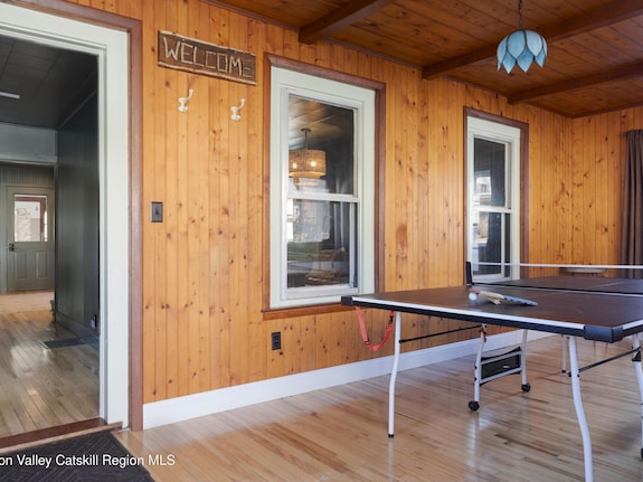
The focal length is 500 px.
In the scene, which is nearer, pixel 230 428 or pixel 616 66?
pixel 230 428

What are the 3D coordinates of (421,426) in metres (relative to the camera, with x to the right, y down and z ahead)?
(0.57, 1.07, 2.87)

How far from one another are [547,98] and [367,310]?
318 centimetres

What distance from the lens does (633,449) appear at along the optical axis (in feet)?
8.41

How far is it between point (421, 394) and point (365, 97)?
2284mm

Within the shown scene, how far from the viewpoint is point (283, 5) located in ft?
10.3

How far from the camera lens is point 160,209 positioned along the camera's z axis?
2896mm

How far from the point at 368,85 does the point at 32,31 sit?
2.31 metres

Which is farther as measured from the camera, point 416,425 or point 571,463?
point 416,425

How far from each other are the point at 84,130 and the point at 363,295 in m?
4.31

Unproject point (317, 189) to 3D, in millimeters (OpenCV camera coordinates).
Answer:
(-34, -387, 3740)

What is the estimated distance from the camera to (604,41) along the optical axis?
149 inches

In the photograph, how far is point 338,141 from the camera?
3.88m

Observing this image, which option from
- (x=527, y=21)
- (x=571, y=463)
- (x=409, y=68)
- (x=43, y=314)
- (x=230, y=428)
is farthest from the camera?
(x=43, y=314)

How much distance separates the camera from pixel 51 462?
7.79ft

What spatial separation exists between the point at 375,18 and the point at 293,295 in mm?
1994

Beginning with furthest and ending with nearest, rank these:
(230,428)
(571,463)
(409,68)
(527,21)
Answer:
(409,68) > (527,21) > (230,428) > (571,463)

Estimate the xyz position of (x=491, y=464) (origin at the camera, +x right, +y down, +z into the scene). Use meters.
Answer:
(0.81, 1.07, 2.38)

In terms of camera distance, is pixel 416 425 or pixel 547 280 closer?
pixel 416 425

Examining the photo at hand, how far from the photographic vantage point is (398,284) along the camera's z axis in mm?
4154

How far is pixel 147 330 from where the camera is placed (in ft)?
9.35

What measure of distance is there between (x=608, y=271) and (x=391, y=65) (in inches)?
146

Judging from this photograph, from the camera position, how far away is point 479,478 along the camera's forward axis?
7.36ft
